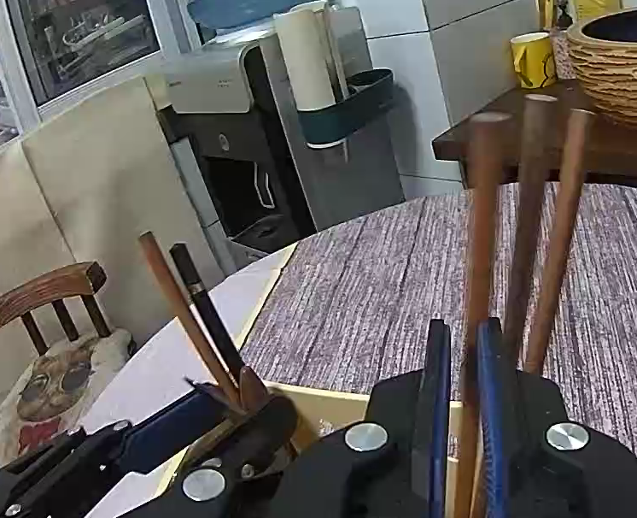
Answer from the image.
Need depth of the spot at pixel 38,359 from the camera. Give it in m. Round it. roughly 0.90 m
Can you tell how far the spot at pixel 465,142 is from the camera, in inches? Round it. roughly 33 in
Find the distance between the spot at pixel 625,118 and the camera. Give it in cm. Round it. roughly 65 cm
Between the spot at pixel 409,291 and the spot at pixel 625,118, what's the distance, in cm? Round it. roughly 44 cm
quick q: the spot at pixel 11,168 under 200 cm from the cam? yep
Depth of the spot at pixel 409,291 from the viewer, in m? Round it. roughly 0.53 m
